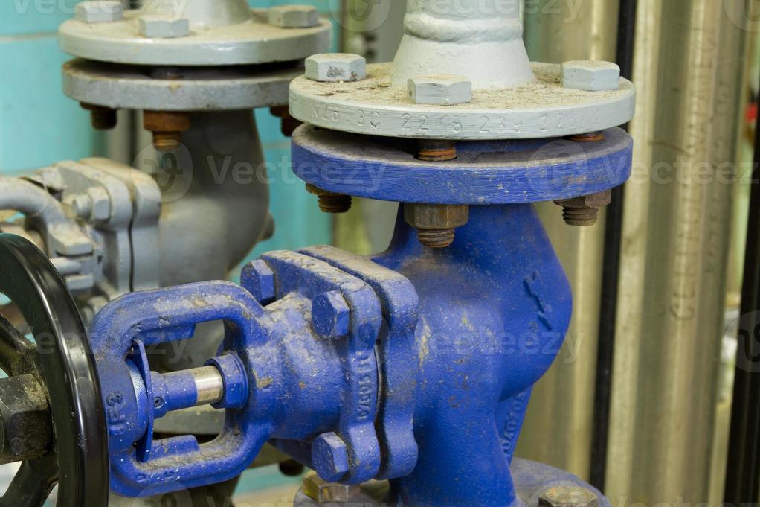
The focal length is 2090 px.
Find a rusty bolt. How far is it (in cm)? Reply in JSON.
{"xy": [15, 419], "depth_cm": 90.5}
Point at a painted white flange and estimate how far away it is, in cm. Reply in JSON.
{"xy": [459, 119], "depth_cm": 94.2}
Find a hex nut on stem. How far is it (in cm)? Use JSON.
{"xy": [436, 222], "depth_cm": 97.7}
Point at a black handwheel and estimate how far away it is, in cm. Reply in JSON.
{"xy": [25, 418], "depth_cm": 90.7}
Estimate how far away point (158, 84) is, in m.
1.174
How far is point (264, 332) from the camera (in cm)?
97.3
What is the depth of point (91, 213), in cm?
118.4
